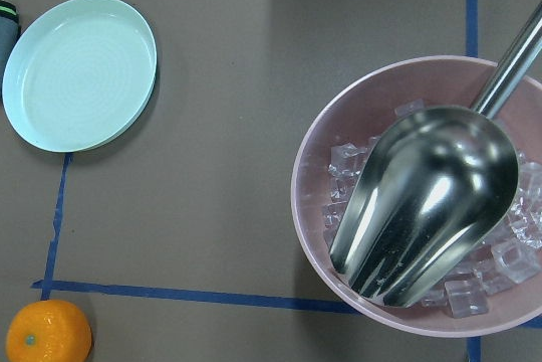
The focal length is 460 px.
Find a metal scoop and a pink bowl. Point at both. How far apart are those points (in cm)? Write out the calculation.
Metal scoop: pixel (438, 181), depth ~ 32.8 cm
Pink bowl: pixel (359, 113), depth ~ 37.7 cm
Offset across the image ~ 7.4 cm
Depth offset = 37.7 - 32.8 = 4.9 cm
Straight-line distance = sqrt(offset across the image**2 + depth offset**2) = sqrt(7.4**2 + 4.9**2) = 8.9 cm
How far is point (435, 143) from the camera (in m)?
0.33
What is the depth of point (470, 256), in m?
0.35
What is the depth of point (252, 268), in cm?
43.6
